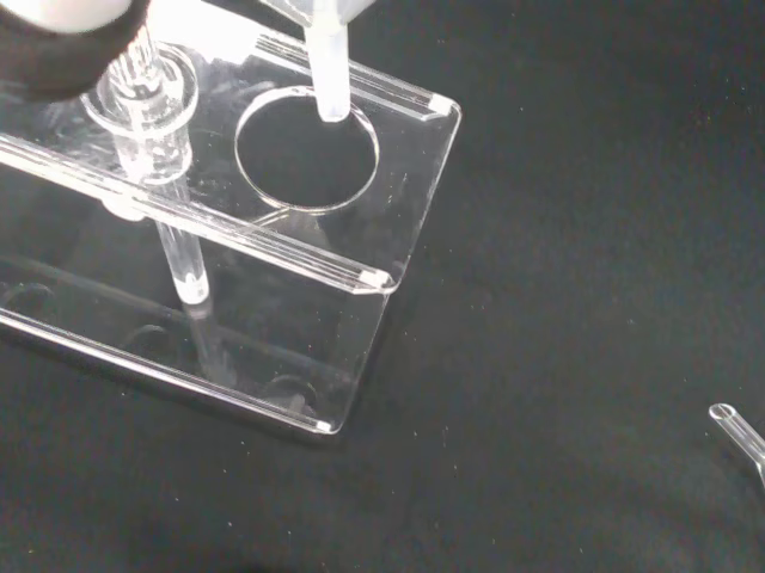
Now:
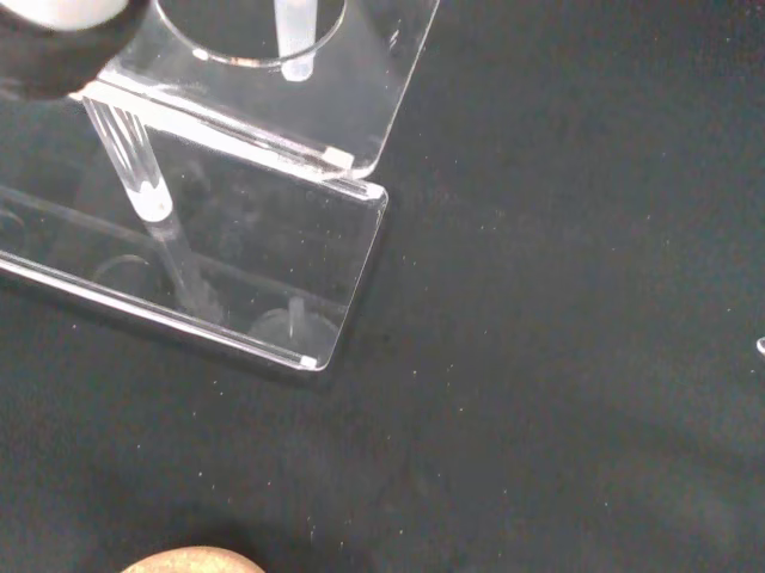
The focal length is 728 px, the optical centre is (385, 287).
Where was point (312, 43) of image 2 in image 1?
[351, 195]
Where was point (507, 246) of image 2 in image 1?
[494, 324]
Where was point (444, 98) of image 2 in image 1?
[439, 195]
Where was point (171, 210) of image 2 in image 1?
[207, 295]
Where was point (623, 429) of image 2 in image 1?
[595, 485]
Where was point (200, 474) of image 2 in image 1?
[229, 524]
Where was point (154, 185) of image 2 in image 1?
[197, 277]
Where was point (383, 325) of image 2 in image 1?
[387, 393]
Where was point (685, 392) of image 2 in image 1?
[648, 453]
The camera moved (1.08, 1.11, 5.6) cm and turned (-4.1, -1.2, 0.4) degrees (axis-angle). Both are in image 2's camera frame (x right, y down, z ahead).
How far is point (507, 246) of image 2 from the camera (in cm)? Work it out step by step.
Same point in image 1: (494, 324)
Lens distortion: small
Corrected for the turn = (494, 324) rotated by (4.1, 1.2, -0.4) degrees = (510, 271)
Parallax in y = 271 − 246 = 25 px
Pixels from centre = 271 − 287 = -16 px
Depth = (focal length × move down − pixels from centre × move ahead) ÷ parallax = (728 × 1.11 − (-16) × 5.6) ÷ 25 = (808.08 − (-89.6)) ÷ 25 = 897.68 ÷ 25 = 35.9 cm
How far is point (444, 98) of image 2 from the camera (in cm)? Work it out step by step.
Same point in image 1: (439, 195)
Lens distortion: small
Corrected for the turn = (439, 195) rotated by (4.1, 1.2, -0.4) degrees = (454, 141)
Parallax in y = 141 − 98 = 43 px
Pixels from centre = 141 − 287 = -146 px
Depth = (focal length × move down − pixels from centre × move ahead) ÷ parallax = (728 × 1.11 − (-146) × 5.6) ÷ 43 = (808.08 − (-817.6)) ÷ 43 = 1625.68 ÷ 43 = 37.8 cm
